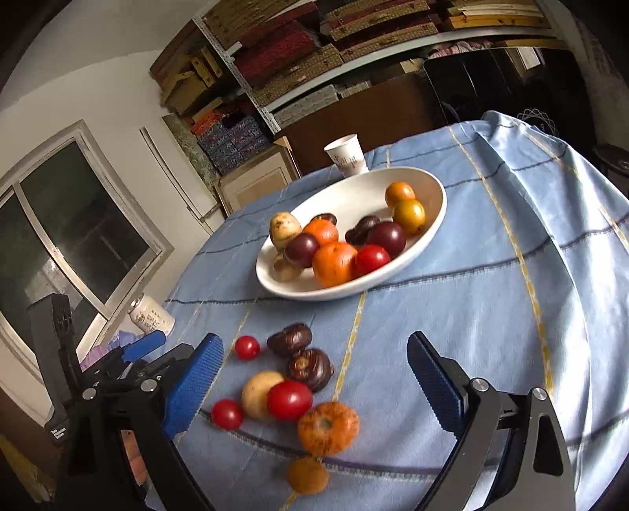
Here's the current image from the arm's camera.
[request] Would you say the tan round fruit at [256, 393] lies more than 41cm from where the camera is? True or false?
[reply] False
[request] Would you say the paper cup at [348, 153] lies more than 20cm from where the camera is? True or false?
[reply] True
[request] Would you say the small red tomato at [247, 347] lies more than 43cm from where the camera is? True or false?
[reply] False
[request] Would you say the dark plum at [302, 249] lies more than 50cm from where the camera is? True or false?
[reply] False
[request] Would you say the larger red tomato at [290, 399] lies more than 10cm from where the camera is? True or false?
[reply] True
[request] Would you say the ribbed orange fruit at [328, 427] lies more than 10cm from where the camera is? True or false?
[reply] True
